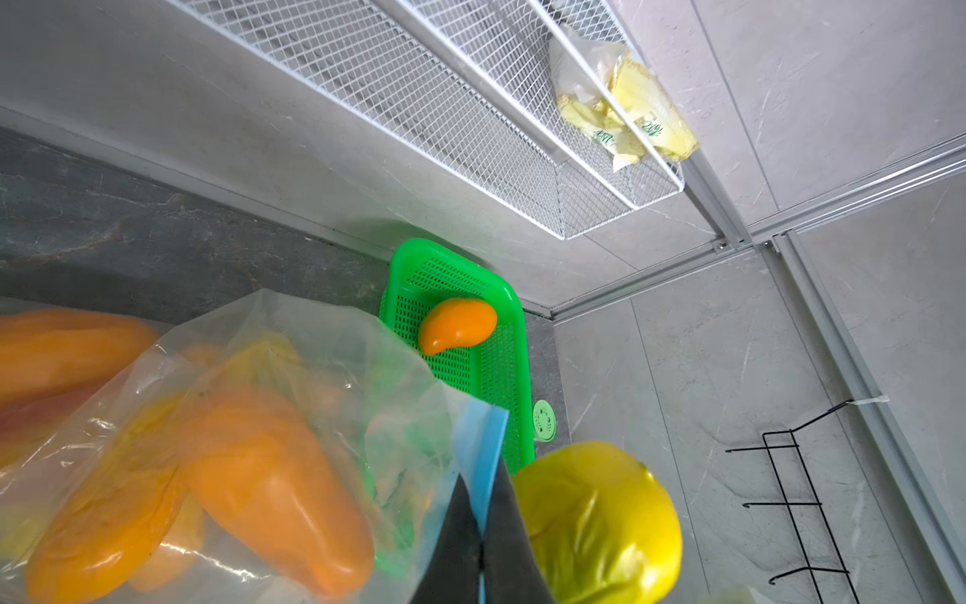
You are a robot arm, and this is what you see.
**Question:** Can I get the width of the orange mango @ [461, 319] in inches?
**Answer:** About 2.8 in.

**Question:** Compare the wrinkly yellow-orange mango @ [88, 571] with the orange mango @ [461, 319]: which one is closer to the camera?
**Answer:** The wrinkly yellow-orange mango is closest.

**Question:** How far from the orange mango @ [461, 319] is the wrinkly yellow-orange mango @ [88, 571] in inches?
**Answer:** Just about 15.9 in.

